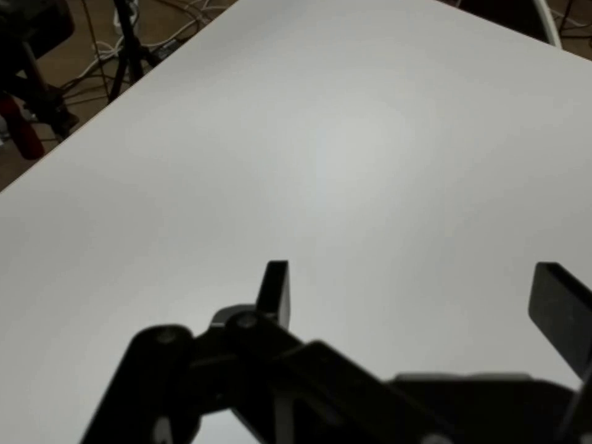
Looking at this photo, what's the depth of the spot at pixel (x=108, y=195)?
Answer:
I'd estimate 390 millimeters.
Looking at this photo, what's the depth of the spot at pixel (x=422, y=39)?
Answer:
I'd estimate 563 millimeters.
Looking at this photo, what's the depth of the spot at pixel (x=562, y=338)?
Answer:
I'd estimate 134 millimeters.
